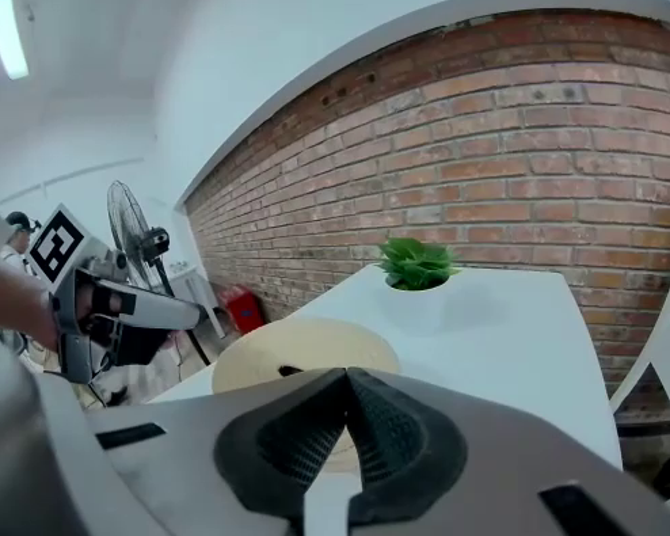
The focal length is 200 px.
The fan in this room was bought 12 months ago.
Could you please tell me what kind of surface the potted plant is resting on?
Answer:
The plant is resting on a smooth white tabletop.
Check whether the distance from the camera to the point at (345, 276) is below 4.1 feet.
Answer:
yes
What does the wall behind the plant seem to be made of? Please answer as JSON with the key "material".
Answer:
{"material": "brick"}
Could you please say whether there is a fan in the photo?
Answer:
Yes, there is.
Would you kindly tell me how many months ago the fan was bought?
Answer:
The fan was bought 12 months ago.
